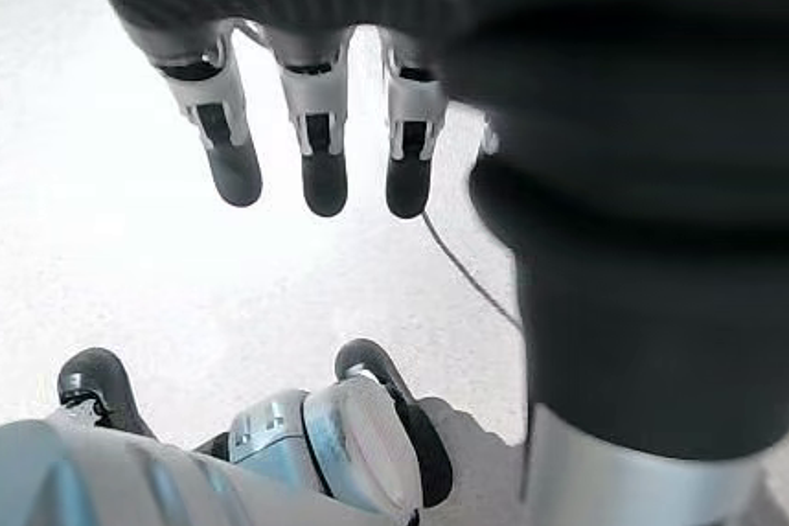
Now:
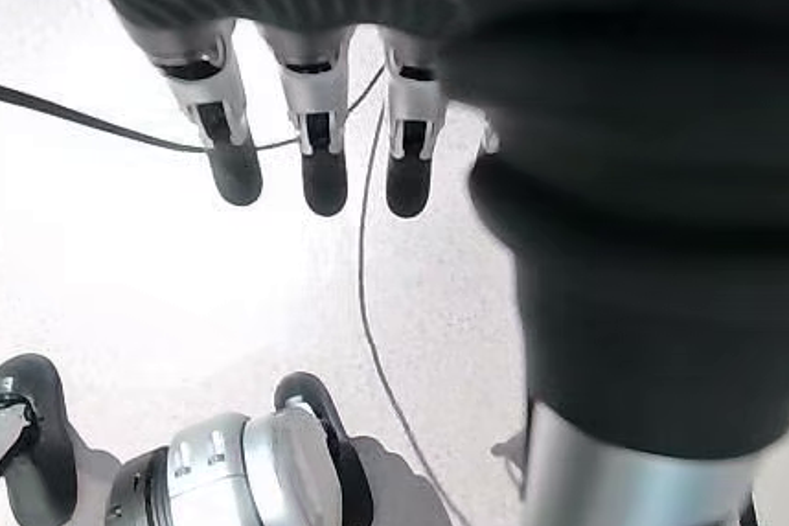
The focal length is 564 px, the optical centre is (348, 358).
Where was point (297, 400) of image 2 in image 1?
[358, 368]
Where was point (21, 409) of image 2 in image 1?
[90, 405]
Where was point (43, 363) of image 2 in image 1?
[107, 356]
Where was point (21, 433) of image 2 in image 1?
[94, 426]
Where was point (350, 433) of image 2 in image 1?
[416, 395]
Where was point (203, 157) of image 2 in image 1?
hidden
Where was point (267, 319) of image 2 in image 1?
[317, 287]
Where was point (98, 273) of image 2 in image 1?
[144, 261]
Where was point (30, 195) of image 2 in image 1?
[68, 191]
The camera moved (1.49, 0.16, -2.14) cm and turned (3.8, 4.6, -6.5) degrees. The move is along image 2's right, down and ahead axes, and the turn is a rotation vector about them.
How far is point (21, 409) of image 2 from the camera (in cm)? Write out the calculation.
Same point in image 1: (90, 405)
Lens distortion: small
With the camera's turn undone = (90, 405) rotated by (-3.8, -4.6, 6.5) degrees = (25, 412)
Parallax in x = 25 - 21 = 4 px, too small to triangulate
Depth ≈ 59.4 cm
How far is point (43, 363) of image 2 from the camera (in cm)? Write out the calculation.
Same point in image 1: (107, 356)
Lens distortion: small
With the camera's turn undone = (107, 356) rotated by (-3.8, -4.6, 6.5) degrees = (51, 363)
Parallax in x = 51 - 43 = 8 px, too small to triangulate
Depth ≈ 62.7 cm
